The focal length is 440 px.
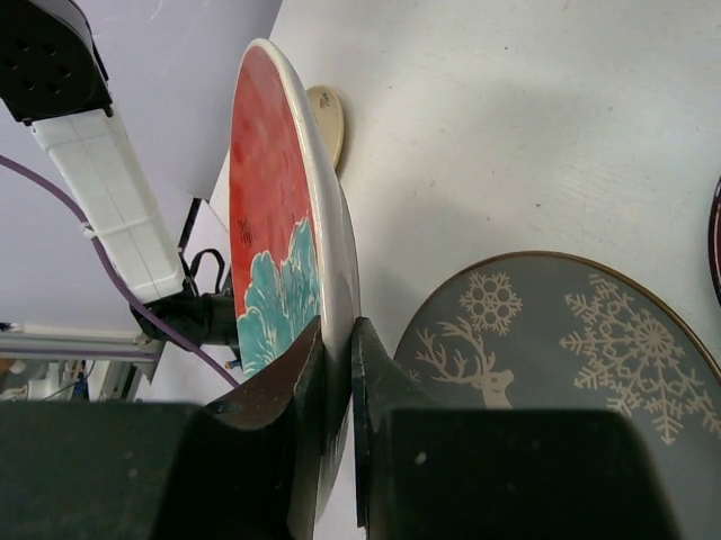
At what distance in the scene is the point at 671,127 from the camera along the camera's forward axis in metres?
0.23

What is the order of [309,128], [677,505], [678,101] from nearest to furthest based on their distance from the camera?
[309,128] < [677,505] < [678,101]

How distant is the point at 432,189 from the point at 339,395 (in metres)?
0.30

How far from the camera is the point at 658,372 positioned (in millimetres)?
211

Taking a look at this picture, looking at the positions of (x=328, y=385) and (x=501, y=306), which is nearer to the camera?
(x=328, y=385)

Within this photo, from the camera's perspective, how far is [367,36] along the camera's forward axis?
46.7cm

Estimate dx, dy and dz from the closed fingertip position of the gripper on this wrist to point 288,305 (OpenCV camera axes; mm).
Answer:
(-31, -2, 78)

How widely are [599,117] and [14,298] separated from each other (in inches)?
32.69

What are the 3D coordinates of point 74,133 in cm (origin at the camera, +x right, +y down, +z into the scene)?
(-21.4, -10.7, 32.6)

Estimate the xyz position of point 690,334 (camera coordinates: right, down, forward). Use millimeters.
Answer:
(150, 26, 198)

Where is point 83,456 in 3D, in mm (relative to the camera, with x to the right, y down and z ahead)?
(-20, 13, 31)

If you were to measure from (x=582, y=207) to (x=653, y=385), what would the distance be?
0.357ft

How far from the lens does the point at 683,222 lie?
0.736ft

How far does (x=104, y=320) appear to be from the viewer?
78.9 centimetres

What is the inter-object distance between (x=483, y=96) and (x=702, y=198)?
6.77 inches

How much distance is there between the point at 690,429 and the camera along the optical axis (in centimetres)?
19.9

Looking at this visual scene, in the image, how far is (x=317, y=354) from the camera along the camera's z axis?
10.5cm

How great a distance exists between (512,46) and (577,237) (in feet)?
0.52

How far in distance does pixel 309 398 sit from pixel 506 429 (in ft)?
0.17

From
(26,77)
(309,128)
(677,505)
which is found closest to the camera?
(309,128)

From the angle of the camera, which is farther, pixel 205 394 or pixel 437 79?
pixel 205 394

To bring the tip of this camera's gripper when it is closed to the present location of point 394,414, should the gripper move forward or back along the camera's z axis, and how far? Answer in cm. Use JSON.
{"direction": "back", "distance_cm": 11.6}

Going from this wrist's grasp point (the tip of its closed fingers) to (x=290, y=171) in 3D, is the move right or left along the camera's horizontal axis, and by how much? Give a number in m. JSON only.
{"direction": "left", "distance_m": 0.025}

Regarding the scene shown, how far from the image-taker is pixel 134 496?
30 mm

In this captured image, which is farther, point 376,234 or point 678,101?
point 376,234

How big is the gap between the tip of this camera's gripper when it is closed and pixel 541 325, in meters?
0.16

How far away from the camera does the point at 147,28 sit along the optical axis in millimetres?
619
